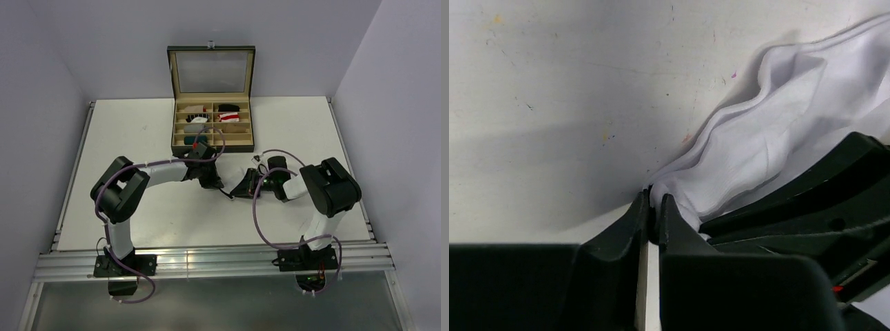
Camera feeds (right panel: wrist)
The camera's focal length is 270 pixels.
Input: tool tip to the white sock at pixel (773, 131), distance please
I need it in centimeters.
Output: I estimate 9.3cm.
